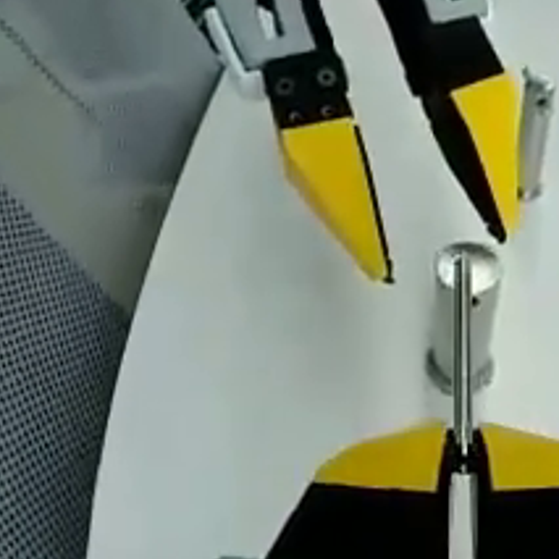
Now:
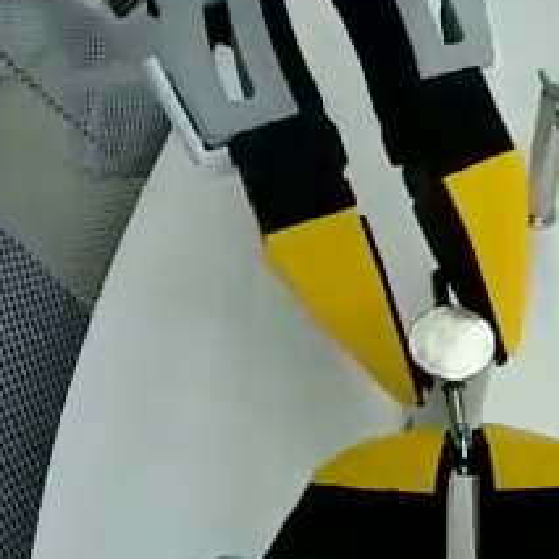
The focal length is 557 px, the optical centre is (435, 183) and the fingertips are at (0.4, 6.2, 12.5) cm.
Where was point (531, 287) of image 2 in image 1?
[518, 252]
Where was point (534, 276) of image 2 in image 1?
[520, 241]
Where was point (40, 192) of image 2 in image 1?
[78, 205]
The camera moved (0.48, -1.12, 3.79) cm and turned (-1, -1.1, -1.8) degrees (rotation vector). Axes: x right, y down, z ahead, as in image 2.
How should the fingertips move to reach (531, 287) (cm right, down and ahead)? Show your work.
Match in image 1: (518, 252)
Lens distortion: small
Without the rotation = (518, 252) rotated by (1, 1.1, 1.8) degrees = (527, 245)
Parallax in y = 245 - 287 = -42 px
Pixels from centre = 245 - 183 = 62 px
Depth = (focal length * move down - pixels from centre * move ahead) / parallax = (557 * (-1.12) - 62 * 3.79) / (-42) = (-623.84 - 234.98) / (-42) = -858.82 / (-42) = 20.4 cm
Right of the camera = (x - centre x) * depth / focal length = (531 - 435) * 20.4 / 557 = 3.5 cm
Down from the camera = (y - centre y) * depth / focal length = (287 - 183) * 20.4 / 557 = 3.8 cm
From the fingertips = (right, down, depth) - fingertips = (3.5, 3.8, 20.4) - (0.4, 6.2, 12.5) = (3.1, -2.4, 7.9) cm
Would closing now pinch that exact spot? no
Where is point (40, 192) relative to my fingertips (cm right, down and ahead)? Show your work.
Match in image 1: (78, 205)
Lens distortion: too large to triangulate
Depth by eye: about 23.2 cm
Right of the camera: about -20.2 cm
Down from the camera: about 0.5 cm
From the fingertips = (right, down, depth) - fingertips = (-20.2, 0.5, 23.2) - (0.4, 6.2, 12.5) = (-20.6, -5.7, 10.7) cm
Would closing now pinch that exact spot? no
